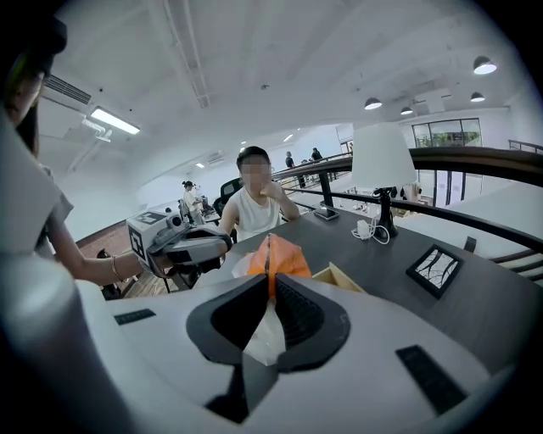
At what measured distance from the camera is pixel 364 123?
3583mm

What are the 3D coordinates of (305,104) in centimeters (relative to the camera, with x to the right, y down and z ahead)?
(95.4, -336.3, 314.6)

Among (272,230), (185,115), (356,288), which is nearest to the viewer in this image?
(356,288)

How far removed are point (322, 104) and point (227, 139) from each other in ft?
10.455

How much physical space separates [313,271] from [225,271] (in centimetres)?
35.2

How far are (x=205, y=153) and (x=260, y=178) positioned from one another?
12.396 ft

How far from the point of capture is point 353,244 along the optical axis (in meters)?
0.398

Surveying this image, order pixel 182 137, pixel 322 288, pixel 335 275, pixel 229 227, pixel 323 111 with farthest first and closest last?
pixel 323 111, pixel 182 137, pixel 229 227, pixel 335 275, pixel 322 288

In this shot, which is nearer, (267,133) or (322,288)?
(322,288)

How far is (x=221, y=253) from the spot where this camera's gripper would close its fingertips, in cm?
8.9

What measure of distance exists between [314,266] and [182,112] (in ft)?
13.891

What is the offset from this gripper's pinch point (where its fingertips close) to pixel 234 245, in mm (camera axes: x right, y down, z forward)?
(-213, 119, 593)

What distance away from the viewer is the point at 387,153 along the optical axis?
0.246 m

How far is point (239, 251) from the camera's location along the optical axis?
2.038 feet

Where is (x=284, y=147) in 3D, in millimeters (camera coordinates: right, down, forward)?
(441, -2687, 4787)

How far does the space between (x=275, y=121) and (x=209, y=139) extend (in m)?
2.057

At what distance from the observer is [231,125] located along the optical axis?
10.366 feet

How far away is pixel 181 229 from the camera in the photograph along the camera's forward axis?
205 millimetres

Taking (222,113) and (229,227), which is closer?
(229,227)

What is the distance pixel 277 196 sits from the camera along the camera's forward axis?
0.777 metres

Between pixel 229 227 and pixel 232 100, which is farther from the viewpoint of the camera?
pixel 232 100

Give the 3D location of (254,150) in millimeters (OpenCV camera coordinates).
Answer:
(-105, -364, 675)

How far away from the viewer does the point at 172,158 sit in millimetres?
3103

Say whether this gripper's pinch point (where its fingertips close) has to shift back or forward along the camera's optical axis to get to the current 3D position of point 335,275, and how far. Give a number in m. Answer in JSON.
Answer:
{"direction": "forward", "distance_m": 0.149}

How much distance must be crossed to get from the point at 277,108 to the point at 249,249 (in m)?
4.149

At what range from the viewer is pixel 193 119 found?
8.629 ft

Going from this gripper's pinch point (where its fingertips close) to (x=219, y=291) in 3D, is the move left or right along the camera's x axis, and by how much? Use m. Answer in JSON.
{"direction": "left", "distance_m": 0.028}
